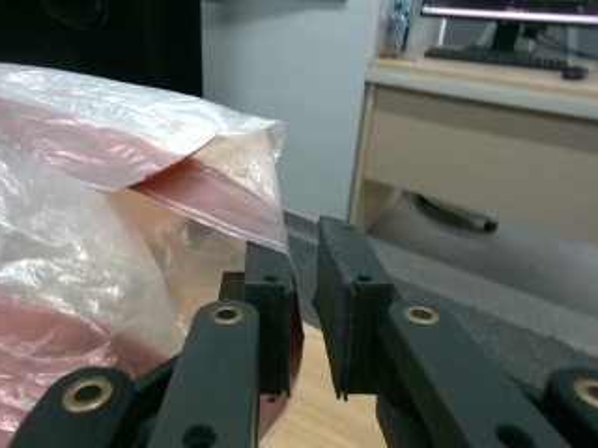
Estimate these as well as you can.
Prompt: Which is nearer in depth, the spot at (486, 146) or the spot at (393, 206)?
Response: the spot at (486, 146)

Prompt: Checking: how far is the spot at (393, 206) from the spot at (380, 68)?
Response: 84 cm

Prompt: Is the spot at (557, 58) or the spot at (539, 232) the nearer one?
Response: the spot at (557, 58)

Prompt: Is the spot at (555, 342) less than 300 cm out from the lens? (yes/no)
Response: yes

